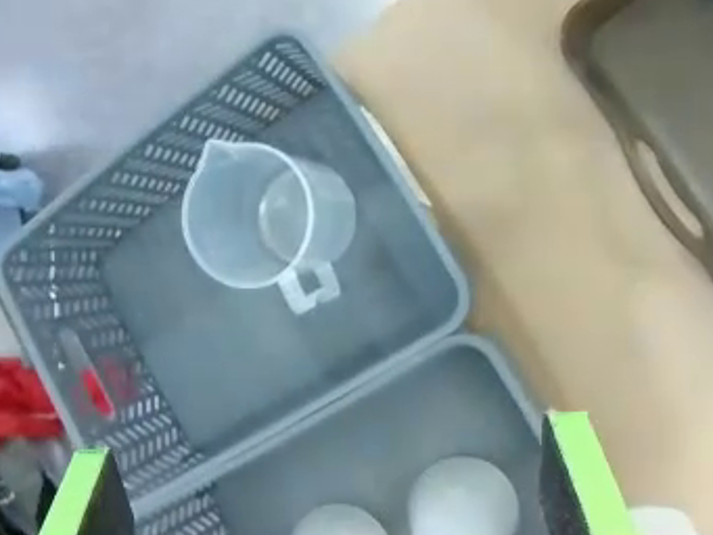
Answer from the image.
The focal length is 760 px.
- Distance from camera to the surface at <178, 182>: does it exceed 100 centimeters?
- nope
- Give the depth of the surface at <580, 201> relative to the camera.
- 54.6 centimeters
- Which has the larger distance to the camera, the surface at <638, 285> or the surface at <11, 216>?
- the surface at <11, 216>
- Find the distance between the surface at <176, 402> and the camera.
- 63.6 centimeters
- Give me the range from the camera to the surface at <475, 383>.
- 56.9 centimeters
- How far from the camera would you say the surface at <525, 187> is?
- 55.6 centimeters
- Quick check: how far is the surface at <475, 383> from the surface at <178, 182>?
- 28.5 centimeters
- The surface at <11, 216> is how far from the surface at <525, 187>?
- 135.3 centimeters
